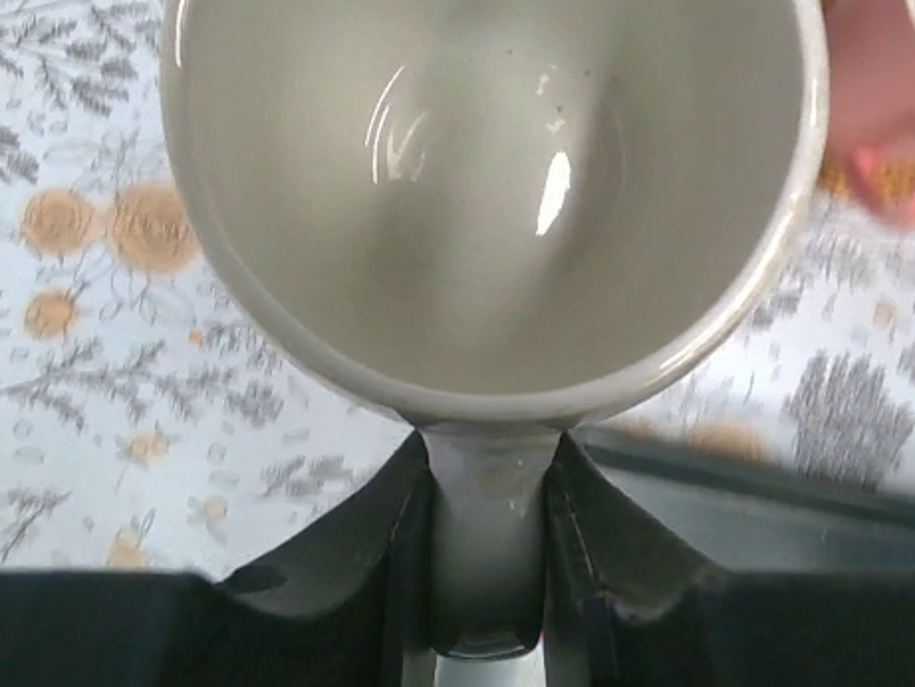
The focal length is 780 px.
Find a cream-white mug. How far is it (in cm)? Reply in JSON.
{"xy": [485, 130], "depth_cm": 14.1}
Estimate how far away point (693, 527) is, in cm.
32.7
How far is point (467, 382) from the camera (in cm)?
10.5
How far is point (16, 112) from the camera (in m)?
0.32
